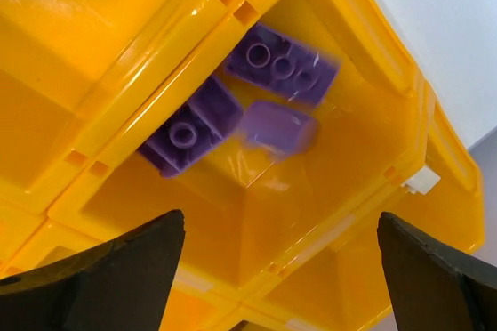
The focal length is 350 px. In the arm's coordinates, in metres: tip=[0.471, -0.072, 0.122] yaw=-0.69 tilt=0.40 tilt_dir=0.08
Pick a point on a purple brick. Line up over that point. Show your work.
Purple brick: at (269, 60)
Spot straight below the gripper: (245, 130)
Gap right in the picture ~ 0.017 m
Gap up in the picture ~ 0.042 m
Picture right, in the arm's axes = (cos(yaw), sin(yaw)) = (cos(-0.69), sin(-0.69)) = (0.771, -0.637)
Picture up, in the arm's axes = (-sin(yaw), cos(yaw)) = (0.637, 0.771)
Move = gap right * picture right + gap up * picture up = 0.017 * (0.771, -0.637) + 0.042 * (0.637, 0.771) = (0.040, 0.022) m
New position = tip + move = (0.471, -0.072) + (0.040, 0.022) = (0.511, -0.050) m
Distance to move = sqrt(0.040**2 + 0.022**2) = 0.046 m
Lined up before the move (within 0.02 m)? 0.046 >= 0.02, so no
